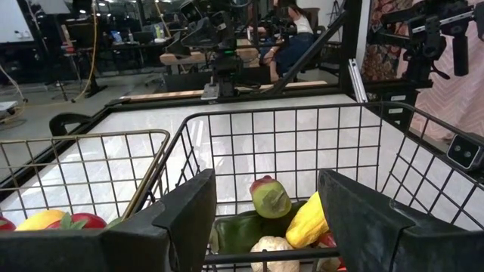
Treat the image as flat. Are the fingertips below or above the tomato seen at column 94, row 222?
above
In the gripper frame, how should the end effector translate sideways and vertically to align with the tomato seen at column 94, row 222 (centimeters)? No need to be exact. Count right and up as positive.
[-16, -10]
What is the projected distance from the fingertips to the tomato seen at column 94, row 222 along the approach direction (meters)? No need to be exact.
0.10
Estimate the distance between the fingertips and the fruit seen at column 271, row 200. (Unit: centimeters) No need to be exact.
14
